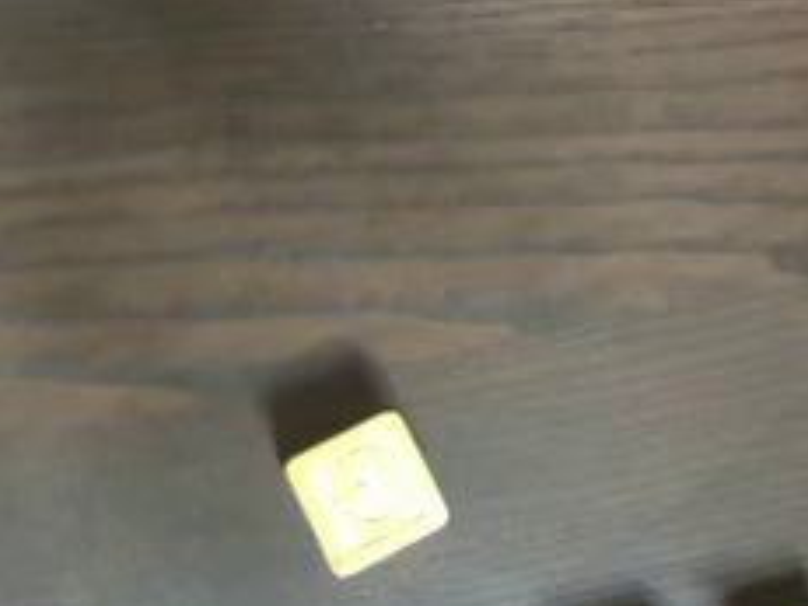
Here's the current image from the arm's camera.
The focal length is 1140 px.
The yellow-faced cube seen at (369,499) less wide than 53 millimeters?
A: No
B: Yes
B

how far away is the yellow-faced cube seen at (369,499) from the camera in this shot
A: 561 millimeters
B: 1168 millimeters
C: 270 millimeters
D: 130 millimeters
C

